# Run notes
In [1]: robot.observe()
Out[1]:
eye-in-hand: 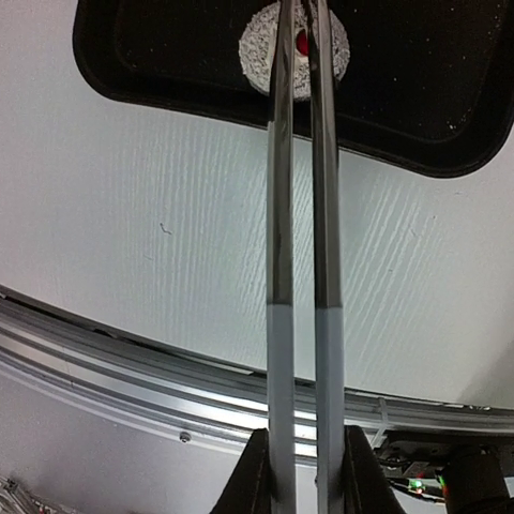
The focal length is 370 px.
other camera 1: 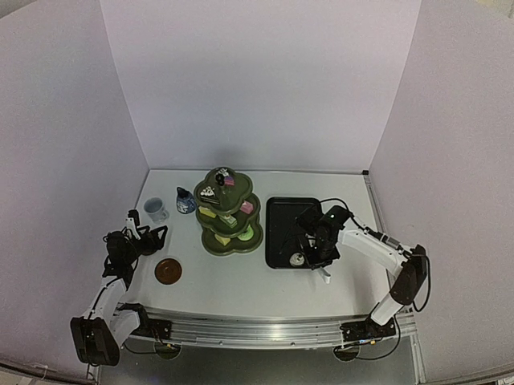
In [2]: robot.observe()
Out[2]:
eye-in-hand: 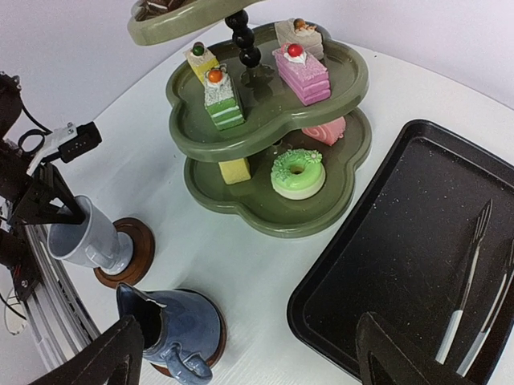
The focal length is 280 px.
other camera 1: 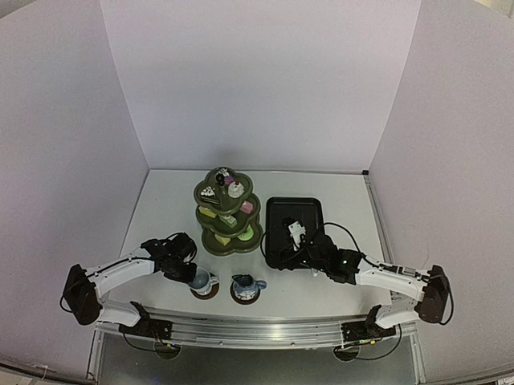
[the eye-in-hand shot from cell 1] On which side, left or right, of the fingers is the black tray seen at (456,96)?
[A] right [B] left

A

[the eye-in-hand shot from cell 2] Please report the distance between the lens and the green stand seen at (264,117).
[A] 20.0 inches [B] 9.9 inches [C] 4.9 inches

B

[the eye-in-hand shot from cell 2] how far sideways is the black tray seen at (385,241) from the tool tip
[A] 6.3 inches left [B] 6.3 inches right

B

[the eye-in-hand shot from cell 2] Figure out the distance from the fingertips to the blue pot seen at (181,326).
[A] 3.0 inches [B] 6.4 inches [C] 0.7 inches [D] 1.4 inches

B

